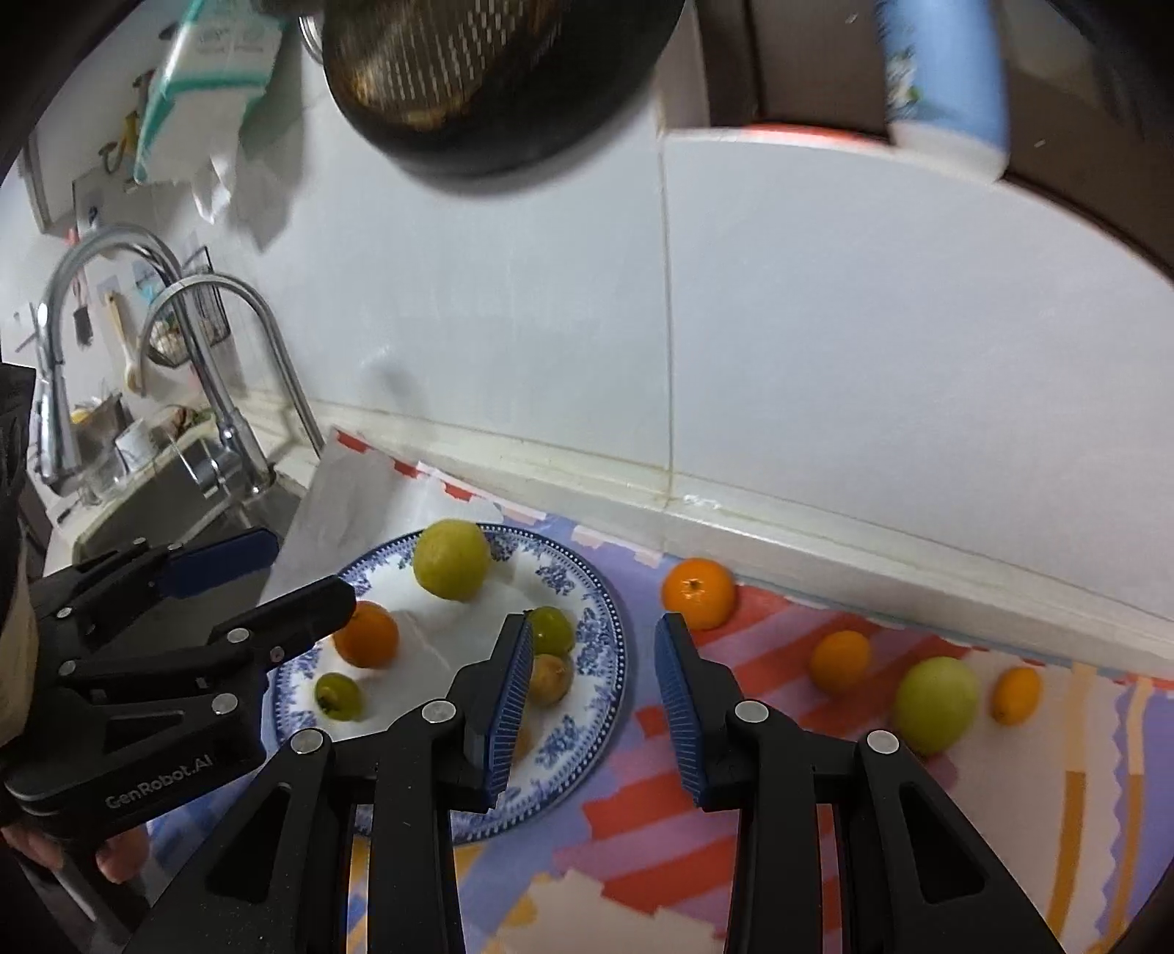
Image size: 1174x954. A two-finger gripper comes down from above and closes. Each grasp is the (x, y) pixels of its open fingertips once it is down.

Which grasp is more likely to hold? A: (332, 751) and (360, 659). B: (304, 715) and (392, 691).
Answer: B

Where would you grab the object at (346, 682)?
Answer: [[307, 721], [387, 683]]

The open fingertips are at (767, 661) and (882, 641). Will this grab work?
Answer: No

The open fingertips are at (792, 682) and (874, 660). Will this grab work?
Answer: Yes

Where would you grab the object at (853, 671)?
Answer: [[796, 644], [871, 696]]

